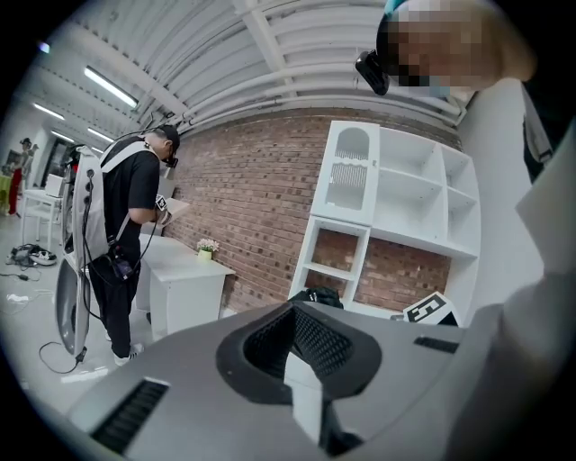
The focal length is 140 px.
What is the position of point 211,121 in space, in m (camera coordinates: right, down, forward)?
(-1.211, -1.726, 1.605)

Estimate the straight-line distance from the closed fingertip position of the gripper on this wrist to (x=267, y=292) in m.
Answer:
0.986

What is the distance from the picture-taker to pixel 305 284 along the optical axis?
0.903 metres

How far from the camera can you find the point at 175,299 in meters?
0.601

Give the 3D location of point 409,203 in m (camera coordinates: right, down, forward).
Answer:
(0.777, -0.175, 0.696)

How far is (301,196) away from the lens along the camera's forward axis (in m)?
1.020

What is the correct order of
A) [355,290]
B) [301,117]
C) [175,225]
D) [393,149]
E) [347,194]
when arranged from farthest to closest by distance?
[175,225]
[301,117]
[393,149]
[347,194]
[355,290]

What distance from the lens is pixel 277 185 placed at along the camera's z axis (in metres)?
1.098

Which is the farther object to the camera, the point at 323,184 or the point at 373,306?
the point at 373,306

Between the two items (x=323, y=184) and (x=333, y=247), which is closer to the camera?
(x=323, y=184)

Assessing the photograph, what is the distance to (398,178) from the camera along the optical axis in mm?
589

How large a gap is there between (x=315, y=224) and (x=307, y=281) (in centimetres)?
44.1

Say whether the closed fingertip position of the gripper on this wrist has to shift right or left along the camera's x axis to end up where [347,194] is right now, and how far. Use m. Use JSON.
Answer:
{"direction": "right", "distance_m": 0.273}

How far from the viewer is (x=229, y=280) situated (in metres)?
1.108

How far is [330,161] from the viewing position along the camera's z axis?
66.1 cm

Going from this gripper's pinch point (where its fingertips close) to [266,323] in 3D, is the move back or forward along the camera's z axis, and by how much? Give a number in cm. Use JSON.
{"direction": "back", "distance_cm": 4.1}

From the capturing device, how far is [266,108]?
131.4 centimetres

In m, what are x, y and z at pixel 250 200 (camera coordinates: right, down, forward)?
(-0.343, -0.273, 1.163)

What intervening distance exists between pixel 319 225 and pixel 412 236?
1.599ft

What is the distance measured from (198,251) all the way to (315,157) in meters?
1.476

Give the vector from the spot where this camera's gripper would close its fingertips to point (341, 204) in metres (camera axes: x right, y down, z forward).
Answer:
(0.240, -0.178, 0.504)

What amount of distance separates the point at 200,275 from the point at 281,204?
77.3 cm

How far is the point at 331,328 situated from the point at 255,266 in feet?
3.466

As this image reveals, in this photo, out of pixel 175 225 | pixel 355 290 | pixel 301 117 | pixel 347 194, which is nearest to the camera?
pixel 355 290

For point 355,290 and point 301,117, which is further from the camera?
point 301,117

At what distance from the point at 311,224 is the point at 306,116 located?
4.053 ft

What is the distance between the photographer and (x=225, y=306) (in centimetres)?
108.0
